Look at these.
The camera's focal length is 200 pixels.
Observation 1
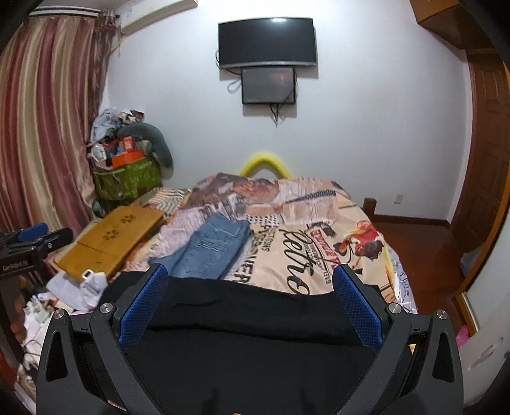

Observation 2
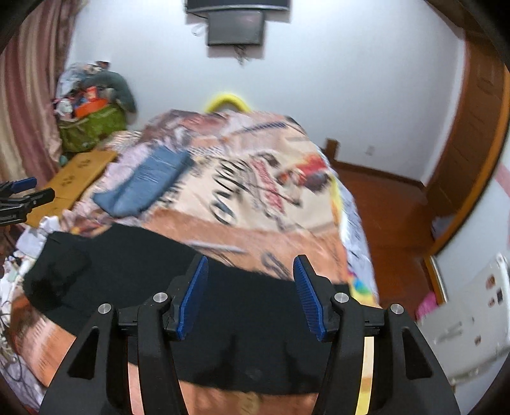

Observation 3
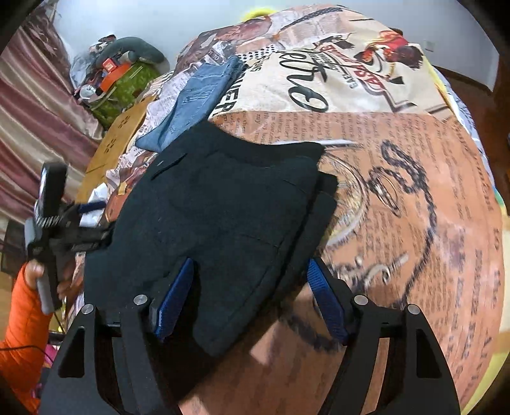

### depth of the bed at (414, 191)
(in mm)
159 millimeters.

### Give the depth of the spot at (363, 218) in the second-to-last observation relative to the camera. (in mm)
1209 millimeters.

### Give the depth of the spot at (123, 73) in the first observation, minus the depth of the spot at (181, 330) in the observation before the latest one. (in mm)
1276 millimeters.

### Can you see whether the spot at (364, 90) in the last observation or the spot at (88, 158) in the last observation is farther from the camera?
The spot at (88, 158) in the last observation.

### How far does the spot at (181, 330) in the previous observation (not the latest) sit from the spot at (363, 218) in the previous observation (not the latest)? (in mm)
1411 millimeters.

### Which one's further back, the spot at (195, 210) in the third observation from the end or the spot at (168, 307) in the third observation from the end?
The spot at (195, 210) in the third observation from the end.

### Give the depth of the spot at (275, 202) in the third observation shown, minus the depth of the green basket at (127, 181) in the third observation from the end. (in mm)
-1233 millimeters.

